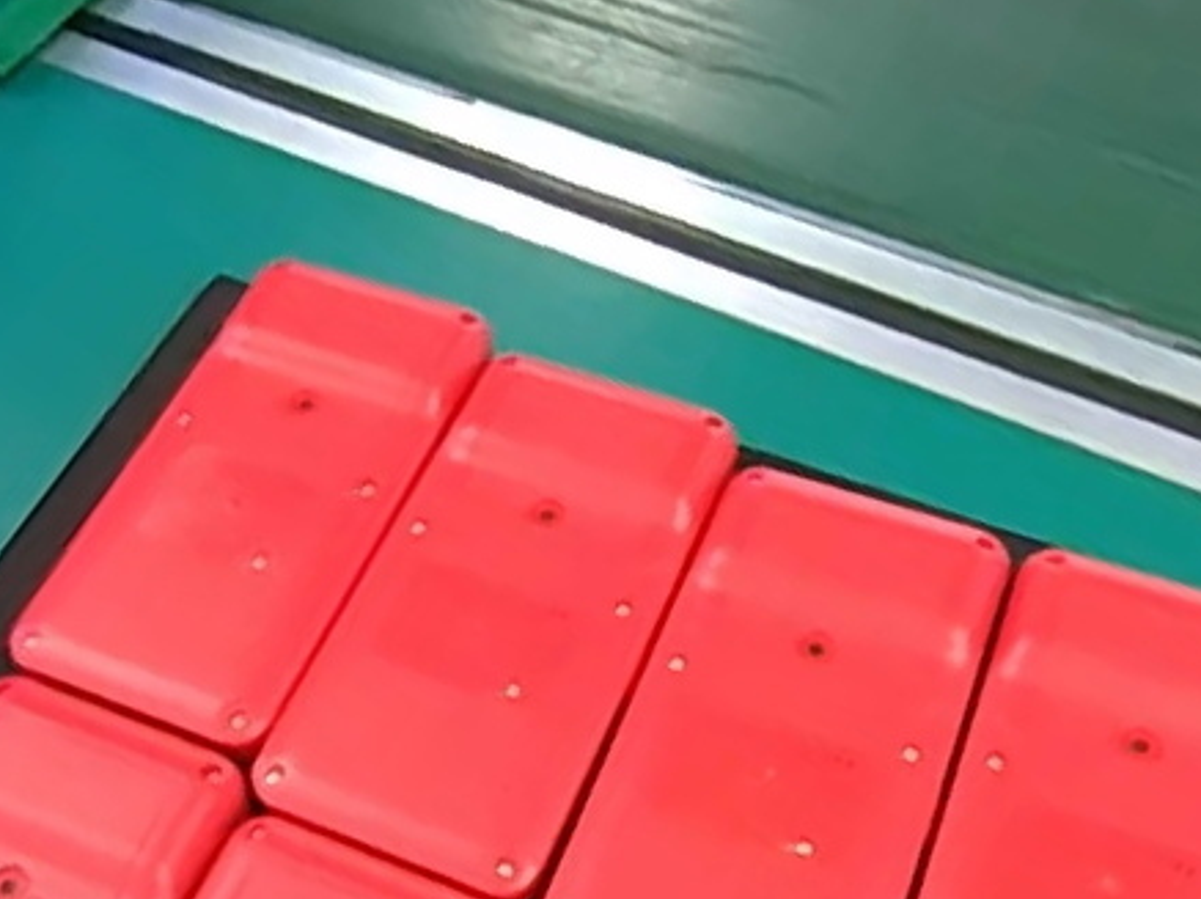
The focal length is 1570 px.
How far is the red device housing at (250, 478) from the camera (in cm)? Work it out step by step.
Edges: (378, 284), (125, 710)
Actual span ≈ 10.9 cm
Apparent span = √((378 - 125)² + (710 - 284)²) = 495 px
Depth = focal length · actual span / apparent span = 1570 · 10.9 / 495 = 34.6 cm
